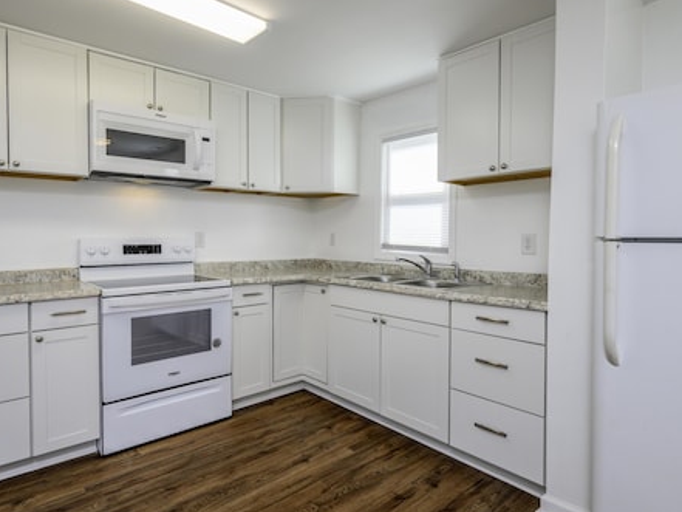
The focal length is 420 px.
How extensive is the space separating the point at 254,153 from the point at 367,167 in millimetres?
962

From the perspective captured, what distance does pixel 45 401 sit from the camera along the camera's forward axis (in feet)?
6.79

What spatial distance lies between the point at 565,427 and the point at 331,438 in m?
1.26

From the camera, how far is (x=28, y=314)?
1996 millimetres

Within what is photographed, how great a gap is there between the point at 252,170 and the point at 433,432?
7.17 feet

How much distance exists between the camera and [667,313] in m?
1.54

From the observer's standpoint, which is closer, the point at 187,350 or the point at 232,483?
the point at 232,483

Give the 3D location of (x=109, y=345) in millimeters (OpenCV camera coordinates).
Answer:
(-1275, 490, 2241)

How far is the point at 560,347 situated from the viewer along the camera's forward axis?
6.29 ft

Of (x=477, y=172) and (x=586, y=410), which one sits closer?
(x=586, y=410)

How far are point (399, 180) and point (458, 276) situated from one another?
0.95 meters

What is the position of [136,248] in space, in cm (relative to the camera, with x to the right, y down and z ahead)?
(-142, -5, 282)

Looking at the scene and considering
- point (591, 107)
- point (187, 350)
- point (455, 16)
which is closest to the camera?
point (591, 107)

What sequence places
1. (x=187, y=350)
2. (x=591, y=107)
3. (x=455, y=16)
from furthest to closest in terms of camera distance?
(x=187, y=350)
(x=455, y=16)
(x=591, y=107)

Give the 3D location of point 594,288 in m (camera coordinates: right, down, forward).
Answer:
(1.00, 0.13, 1.78)

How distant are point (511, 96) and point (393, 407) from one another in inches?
75.4

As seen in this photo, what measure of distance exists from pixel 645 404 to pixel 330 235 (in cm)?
266

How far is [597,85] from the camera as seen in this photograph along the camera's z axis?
5.93 feet

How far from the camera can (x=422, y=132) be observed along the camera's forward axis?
324 cm

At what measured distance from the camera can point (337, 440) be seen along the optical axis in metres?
2.56

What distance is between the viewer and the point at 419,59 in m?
2.75

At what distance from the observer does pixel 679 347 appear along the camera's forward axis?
1.52 m

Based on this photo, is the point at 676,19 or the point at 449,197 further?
the point at 449,197
